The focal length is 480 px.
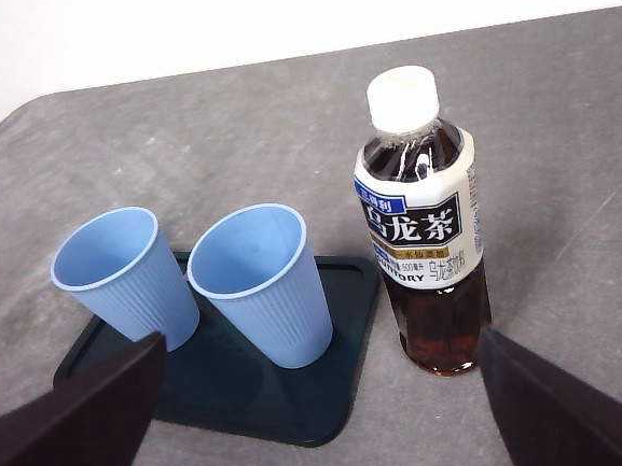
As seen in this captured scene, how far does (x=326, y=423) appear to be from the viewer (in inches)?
12.95

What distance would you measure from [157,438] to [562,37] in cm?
61.0

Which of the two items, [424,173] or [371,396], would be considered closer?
[424,173]

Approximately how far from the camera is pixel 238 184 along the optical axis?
56.3 cm

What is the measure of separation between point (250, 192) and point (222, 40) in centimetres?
35.2

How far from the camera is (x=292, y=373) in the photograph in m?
0.364

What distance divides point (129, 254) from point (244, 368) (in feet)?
0.438

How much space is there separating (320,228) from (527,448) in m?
0.379

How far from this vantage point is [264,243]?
36.2cm

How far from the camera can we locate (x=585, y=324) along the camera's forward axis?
1.078 ft

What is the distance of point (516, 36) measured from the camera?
611mm

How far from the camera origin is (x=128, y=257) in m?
0.407

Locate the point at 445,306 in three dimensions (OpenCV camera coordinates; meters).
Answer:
(0.078, 0.042, 0.278)

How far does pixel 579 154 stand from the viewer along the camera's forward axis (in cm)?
44.0

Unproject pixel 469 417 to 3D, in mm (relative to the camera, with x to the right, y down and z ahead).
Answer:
(101, 117, 309)

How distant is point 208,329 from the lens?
41.9 centimetres

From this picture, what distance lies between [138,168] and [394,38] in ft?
1.326

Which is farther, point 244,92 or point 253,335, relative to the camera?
point 244,92

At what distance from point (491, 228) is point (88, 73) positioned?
2.572ft

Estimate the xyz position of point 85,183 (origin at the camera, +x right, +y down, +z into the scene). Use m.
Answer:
(-0.303, -0.067, 0.665)

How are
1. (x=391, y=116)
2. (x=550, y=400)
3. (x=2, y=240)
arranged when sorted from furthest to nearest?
(x=2, y=240) → (x=391, y=116) → (x=550, y=400)

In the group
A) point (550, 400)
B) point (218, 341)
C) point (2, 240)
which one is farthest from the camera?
point (2, 240)

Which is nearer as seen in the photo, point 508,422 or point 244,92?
point 508,422
